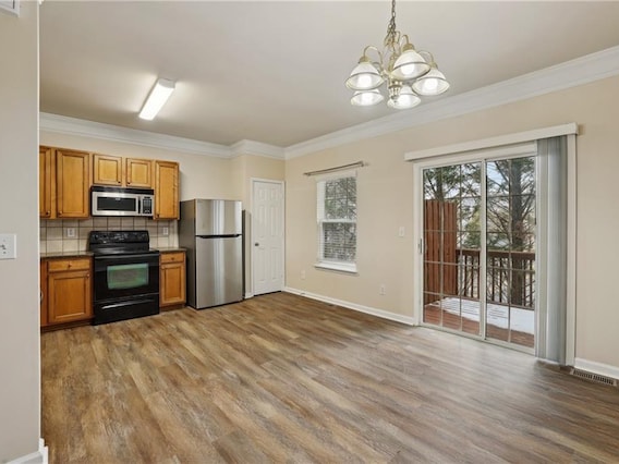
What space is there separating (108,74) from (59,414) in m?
2.92

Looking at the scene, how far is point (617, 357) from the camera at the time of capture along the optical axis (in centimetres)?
245

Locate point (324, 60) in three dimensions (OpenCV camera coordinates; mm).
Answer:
(136, -1524, 2737)

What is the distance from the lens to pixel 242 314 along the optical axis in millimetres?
4496

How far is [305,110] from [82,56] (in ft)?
7.39

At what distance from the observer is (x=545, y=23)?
2136mm

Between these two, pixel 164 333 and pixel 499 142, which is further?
pixel 164 333

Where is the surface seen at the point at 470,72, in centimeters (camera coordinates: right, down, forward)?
(153, -152, 286)

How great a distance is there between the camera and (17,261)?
5.26 feet

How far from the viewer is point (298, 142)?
5.48m

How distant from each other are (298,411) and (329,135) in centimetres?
401

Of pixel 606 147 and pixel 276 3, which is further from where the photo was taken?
pixel 606 147

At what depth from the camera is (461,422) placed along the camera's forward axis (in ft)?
6.47

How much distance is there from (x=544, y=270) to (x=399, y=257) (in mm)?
1618

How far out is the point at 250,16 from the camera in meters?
2.20

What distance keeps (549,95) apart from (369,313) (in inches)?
128

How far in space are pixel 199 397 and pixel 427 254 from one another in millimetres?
2889

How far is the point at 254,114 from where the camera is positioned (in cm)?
415

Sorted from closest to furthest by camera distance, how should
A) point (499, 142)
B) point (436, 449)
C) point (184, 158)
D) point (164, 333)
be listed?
point (436, 449), point (499, 142), point (164, 333), point (184, 158)

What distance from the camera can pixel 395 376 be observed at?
8.49ft

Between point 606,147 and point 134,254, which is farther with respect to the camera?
point 134,254

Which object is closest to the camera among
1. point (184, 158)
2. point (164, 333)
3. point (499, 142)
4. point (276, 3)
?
point (276, 3)

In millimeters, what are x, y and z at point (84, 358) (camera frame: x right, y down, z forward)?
(-2140, 1212, 3059)
